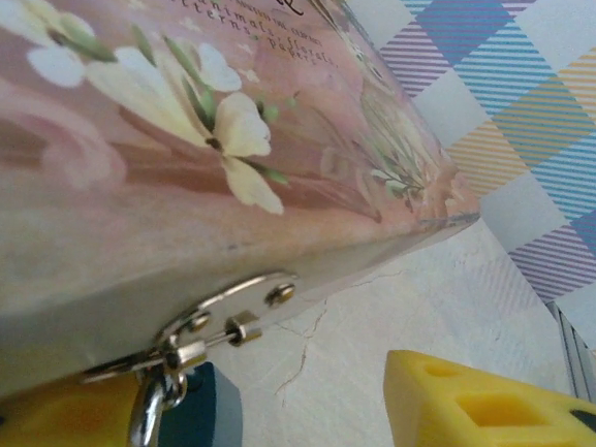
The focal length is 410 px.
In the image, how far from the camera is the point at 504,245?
1.957ft

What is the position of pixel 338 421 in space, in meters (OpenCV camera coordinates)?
(0.016, 0.078, 0.160)

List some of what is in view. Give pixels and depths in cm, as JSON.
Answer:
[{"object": "metal hasp", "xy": [227, 316], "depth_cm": 7.6}, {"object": "padlock", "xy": [186, 417], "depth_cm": 8.9}]

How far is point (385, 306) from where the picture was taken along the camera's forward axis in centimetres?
23.6

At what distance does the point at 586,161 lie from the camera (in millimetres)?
526

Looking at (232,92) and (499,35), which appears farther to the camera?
(499,35)

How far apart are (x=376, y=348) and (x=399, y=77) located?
19.34 inches

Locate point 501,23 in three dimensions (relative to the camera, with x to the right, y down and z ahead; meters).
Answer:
(0.262, -0.258, 0.526)

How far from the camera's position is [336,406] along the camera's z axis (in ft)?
0.537

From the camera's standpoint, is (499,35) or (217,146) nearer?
(217,146)

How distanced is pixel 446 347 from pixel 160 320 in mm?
242

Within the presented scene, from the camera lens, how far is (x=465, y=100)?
22.37 inches

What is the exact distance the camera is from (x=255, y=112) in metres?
0.086

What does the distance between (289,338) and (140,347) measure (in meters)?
0.103

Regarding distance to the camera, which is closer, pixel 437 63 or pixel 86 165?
pixel 86 165

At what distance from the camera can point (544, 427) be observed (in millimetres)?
61

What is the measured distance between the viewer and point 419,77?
586 millimetres

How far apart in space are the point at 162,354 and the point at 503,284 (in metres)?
0.445
